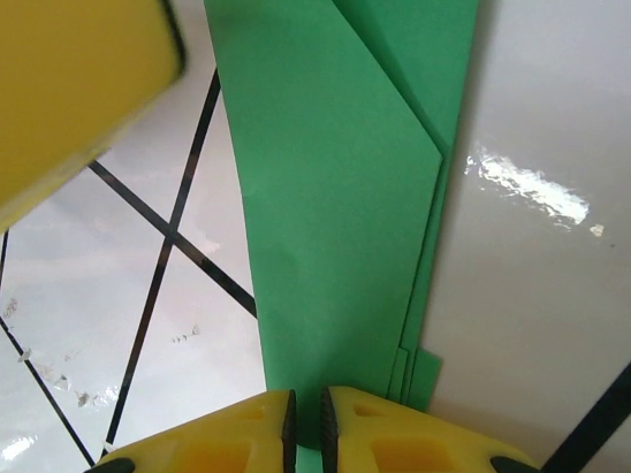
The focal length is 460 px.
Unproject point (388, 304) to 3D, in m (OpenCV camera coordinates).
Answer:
(0.014, 0.013, 0.085)

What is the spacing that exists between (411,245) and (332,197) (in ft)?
0.062

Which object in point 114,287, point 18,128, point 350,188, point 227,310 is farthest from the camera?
point 114,287

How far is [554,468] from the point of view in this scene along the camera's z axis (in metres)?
0.071

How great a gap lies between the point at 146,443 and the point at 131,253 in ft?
0.259

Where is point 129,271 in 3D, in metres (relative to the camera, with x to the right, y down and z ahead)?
(-0.057, 0.011, 0.137)

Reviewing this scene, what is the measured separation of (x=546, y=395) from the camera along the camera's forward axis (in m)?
0.071

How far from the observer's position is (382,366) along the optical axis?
87mm

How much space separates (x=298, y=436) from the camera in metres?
0.101

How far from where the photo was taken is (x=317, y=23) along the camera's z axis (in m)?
0.089

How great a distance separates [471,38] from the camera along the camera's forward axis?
7.3 centimetres

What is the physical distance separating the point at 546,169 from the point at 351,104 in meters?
0.036

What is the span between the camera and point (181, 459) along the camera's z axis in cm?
6.8

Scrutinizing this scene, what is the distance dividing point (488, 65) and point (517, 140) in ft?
0.043

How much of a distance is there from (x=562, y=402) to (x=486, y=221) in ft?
0.098

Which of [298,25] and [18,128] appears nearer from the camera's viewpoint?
[18,128]

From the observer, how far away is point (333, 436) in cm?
7.5

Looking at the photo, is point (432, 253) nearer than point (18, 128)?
No

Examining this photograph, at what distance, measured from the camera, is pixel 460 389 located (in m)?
0.079

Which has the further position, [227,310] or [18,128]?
[227,310]

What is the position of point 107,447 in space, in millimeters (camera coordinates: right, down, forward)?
(-72, 73, 153)

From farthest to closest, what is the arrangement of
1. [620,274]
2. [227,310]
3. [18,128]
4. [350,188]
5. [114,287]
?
[114,287] → [227,310] → [350,188] → [620,274] → [18,128]

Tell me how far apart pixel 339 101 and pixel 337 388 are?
0.055 m
